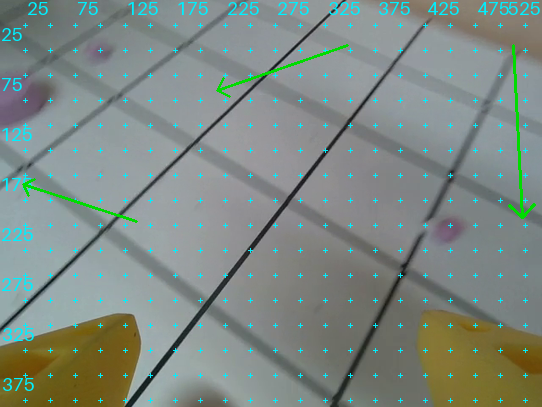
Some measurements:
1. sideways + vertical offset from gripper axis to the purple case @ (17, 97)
The alignment correction needed for the purple case @ (17, 97) in the gripper's frame is 22.3 cm left and 2.9 cm up.
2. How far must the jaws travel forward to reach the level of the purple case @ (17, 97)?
Measured along the approach axis, the fingertips are short of the purple case @ (17, 97) by 23.1 cm.
